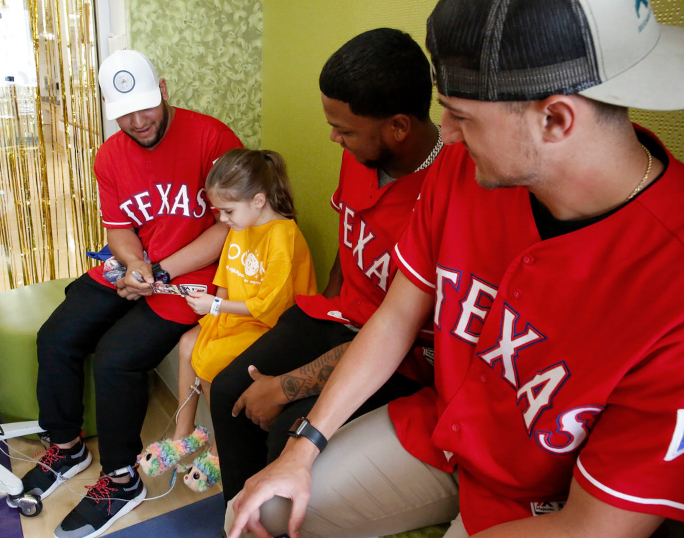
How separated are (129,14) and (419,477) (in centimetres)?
215

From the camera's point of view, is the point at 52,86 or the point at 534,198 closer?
the point at 534,198

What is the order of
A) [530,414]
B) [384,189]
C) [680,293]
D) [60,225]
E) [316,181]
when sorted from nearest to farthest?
[680,293] → [530,414] → [384,189] → [316,181] → [60,225]

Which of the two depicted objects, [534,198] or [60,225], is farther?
[60,225]

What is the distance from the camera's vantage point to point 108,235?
6.71 ft

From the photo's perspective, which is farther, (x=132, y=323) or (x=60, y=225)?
(x=60, y=225)

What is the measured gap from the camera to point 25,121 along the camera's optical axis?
7.96 feet

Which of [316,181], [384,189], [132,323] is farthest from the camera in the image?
[316,181]

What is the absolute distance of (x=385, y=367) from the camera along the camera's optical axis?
42.0 inches

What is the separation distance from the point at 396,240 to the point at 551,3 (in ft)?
2.37

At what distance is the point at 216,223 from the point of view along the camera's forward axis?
2002 millimetres

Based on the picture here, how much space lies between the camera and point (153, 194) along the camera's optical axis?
76.9 inches

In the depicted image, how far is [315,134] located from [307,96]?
0.56 ft

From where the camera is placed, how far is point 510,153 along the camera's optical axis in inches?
30.5

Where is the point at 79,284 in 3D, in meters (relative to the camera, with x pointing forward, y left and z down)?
(2.04, 1.00, 0.06)

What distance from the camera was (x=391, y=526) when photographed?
996 millimetres

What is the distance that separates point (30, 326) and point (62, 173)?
0.89 m

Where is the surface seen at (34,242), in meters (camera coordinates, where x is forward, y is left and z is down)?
(2.59, 1.49, -0.13)

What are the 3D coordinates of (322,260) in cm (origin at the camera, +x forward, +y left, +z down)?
(224, 8, -4)

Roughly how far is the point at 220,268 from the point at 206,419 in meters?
0.57

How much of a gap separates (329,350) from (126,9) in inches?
69.3

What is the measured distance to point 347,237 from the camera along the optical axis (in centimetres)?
151

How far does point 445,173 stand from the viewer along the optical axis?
3.35 ft
